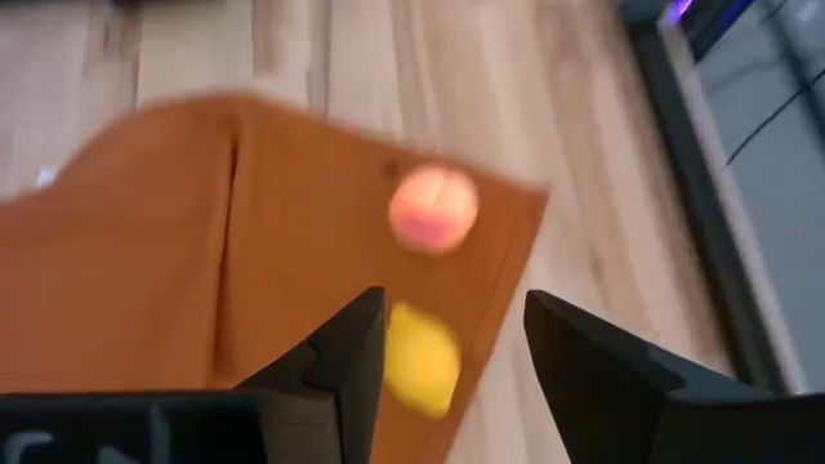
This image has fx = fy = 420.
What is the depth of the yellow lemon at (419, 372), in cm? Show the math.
Actual span ≈ 5.3 cm
Opposite edges: (413, 408), (429, 314)
Apparent span = √((429 - 413)² + (408 - 314)²) = 95 px
Depth = focal length × actual span / apparent span = 420 × 5.3 / 95 = 23.4 cm
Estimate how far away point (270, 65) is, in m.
0.330
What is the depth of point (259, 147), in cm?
30.2
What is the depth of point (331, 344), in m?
0.074
